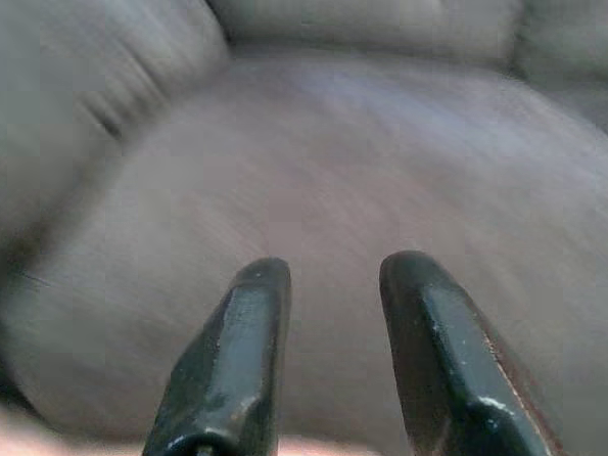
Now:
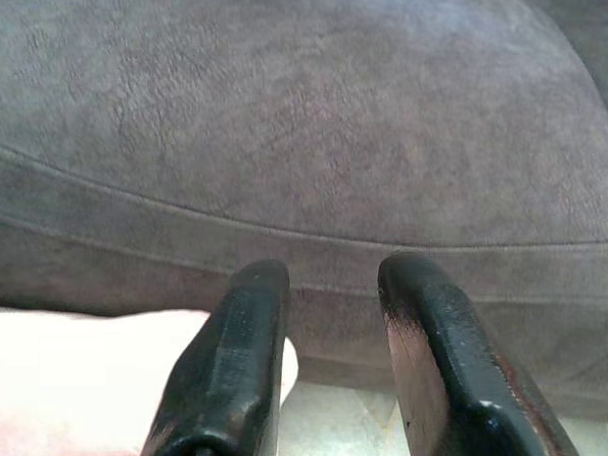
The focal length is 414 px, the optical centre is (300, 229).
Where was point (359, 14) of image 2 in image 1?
[426, 161]
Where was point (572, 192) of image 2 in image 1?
out of view
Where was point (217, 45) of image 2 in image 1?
[315, 199]
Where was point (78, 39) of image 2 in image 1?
[201, 203]
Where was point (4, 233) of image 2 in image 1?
[131, 376]
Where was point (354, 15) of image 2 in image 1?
[422, 163]
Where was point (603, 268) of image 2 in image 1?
out of view
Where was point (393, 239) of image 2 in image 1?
hidden
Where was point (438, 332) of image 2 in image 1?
on the gripper
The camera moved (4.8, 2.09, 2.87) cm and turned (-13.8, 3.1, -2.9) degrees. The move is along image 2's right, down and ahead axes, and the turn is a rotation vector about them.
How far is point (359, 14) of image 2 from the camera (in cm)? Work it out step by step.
Same point in image 1: (426, 161)
Lens distortion: small
Without the rotation = (426, 161) rotated by (13.8, -3.1, 2.9) degrees = (416, 61)
Shift in x = 416 - 359 = 57 px
Pixels from centre = 416 - 300 = 116 px
Depth = (focal length × move right - pixels from centre × move ahead) / shift = (414 × 4.8 - 116 × 2.87) / 57 = (1987.2 - 332.92) / 57 = 1654.28 / 57 = 29.0 cm
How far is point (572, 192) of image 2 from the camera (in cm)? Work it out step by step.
Same point in image 1: out of view, so can't triangulate
Depth by eye ≈ 27.1 cm
